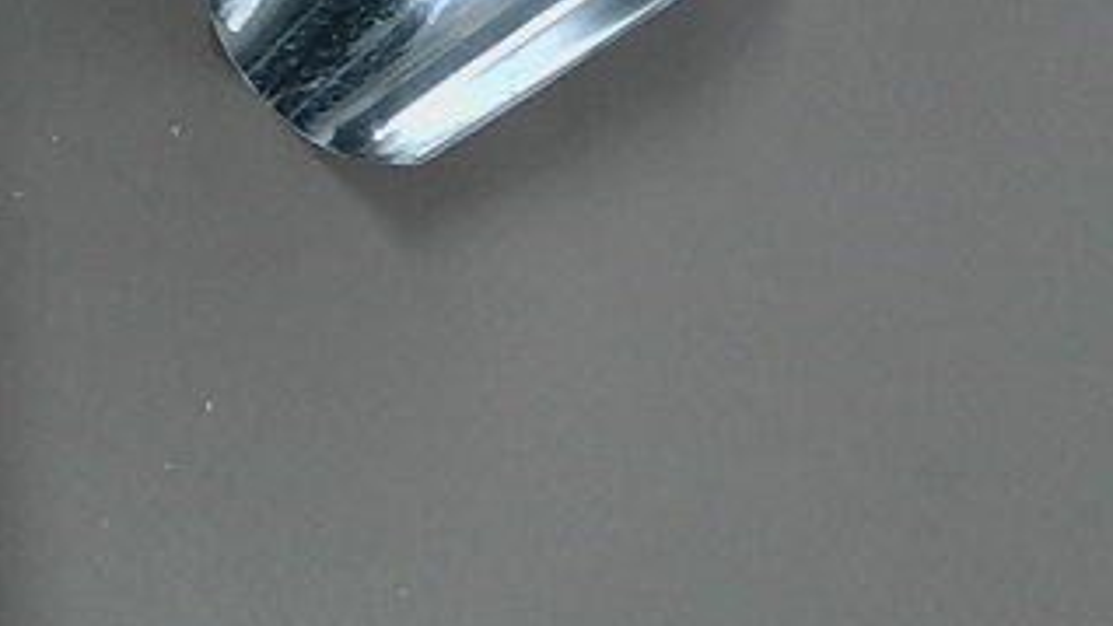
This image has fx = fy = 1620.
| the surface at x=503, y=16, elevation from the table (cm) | 2.2 |
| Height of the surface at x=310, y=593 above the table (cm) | 0.0 |
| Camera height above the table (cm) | 36.9 |
